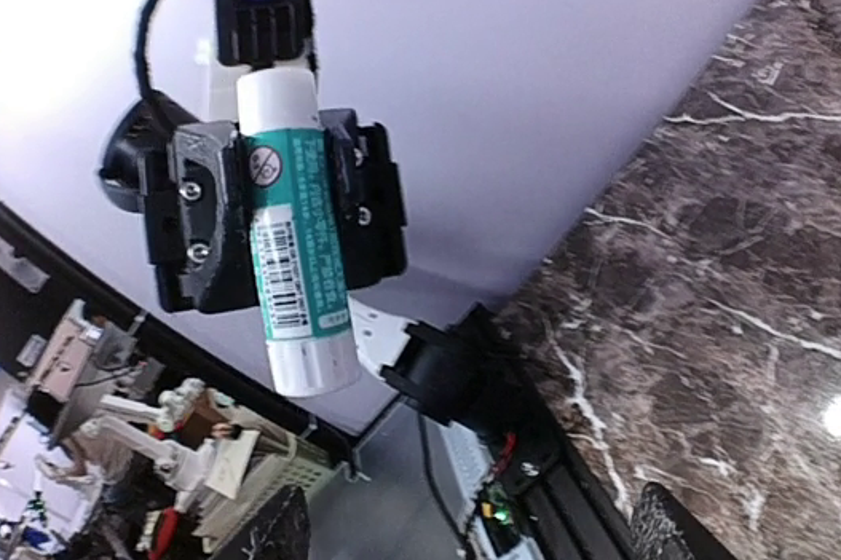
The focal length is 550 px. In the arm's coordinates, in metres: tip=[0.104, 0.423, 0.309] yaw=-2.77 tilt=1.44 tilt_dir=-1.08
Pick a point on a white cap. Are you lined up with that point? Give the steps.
White cap: pixel (315, 366)
Where the gripper would land if it went straight down: below the image
Offset right in the image ≈ -0.031 m
Offset up in the image ≈ 0.040 m
Image right, in the arm's axes = (cos(yaw), sin(yaw)) = (cos(-2.77), sin(-2.77)) = (-0.932, -0.363)
Image up, in the arm's axes = (-sin(yaw), cos(yaw)) = (0.363, -0.932)
Move = offset right * image right + offset up * image up = -0.031 * (-0.932, -0.363) + 0.040 * (0.363, -0.932) = (0.043, -0.026) m
Goal = tip + move = (0.104, 0.423) + (0.043, -0.026) = (0.147, 0.397) m
Distance to move = sqrt(0.043^2 + (-0.026)^2) = 0.050 m
Lined up (within 0.02 m)? 0.050 >= 0.02, so no
